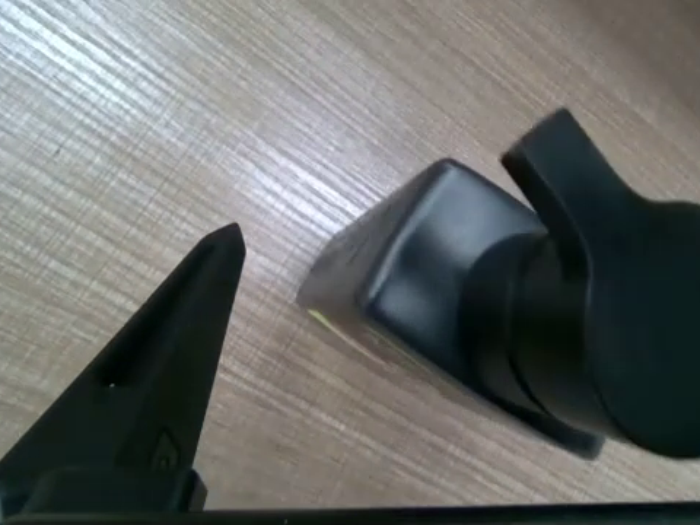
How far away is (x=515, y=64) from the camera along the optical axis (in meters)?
0.217

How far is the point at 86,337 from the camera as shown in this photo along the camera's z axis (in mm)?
183

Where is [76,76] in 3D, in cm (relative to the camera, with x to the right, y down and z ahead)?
(-10.1, -6.9, 18.4)

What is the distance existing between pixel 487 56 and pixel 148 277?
175mm

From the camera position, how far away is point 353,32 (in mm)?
204

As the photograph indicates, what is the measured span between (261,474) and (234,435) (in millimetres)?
19

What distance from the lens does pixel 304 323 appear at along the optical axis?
19.8 cm

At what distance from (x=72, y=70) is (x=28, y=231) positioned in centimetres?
6.1

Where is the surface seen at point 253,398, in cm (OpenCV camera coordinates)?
(-3.8, 5.4, 19.2)

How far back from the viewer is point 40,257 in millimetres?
181

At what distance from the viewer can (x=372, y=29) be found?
0.676 ft

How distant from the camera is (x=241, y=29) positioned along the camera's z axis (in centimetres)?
19.6

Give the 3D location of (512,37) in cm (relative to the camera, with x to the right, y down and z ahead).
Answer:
(7.7, -10.6, 21.7)

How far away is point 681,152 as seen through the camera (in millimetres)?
233

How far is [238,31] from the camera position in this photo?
196mm

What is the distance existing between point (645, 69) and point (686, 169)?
0.186ft

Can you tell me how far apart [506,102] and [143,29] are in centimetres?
15.6

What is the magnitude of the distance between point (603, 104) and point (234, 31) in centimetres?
17.5
